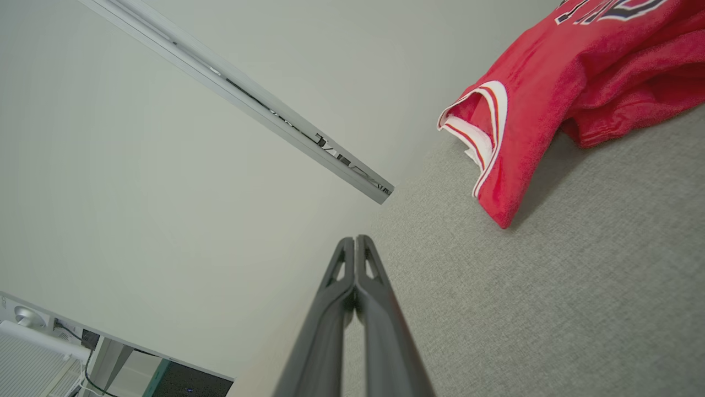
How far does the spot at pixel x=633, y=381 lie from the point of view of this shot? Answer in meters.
0.116m

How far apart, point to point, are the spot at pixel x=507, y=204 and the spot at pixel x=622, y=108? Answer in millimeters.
90mm

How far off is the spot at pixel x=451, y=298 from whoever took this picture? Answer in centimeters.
22.6cm

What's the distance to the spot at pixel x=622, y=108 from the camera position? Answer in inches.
6.4in

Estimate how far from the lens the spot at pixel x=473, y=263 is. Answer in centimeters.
22.7cm

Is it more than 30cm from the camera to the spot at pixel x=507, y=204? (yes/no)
No

